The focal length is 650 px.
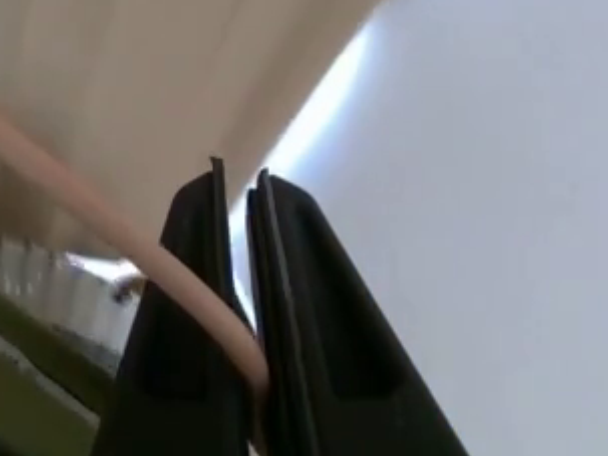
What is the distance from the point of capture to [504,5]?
828 millimetres

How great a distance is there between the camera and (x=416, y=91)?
3.049 feet

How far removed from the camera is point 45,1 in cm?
72.9

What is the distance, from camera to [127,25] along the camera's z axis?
2.646ft

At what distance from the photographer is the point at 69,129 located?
922mm

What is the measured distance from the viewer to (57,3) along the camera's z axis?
73.8 centimetres

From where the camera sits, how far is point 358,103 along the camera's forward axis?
0.993 metres

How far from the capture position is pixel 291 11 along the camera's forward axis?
0.895m

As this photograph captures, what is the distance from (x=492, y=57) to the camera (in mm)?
851
